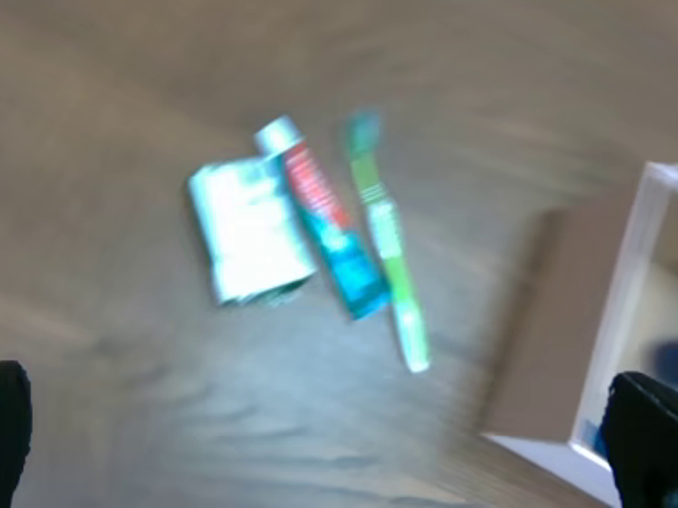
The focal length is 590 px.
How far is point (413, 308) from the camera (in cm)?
40.8
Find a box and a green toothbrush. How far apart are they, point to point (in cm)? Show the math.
Box: at (671, 263), depth ≈ 44.6 cm
Green toothbrush: at (363, 137), depth ≈ 44.1 cm
Gap in the image plane ≈ 25.6 cm
Depth gap = 44.6 − 44.1 = 0.5 cm
Straight-line distance = √(gap in the image plane² + depth gap²) = √(25.6² + 0.5²) = 25.6 cm
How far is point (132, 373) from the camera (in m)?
0.36
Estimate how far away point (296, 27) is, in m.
0.46
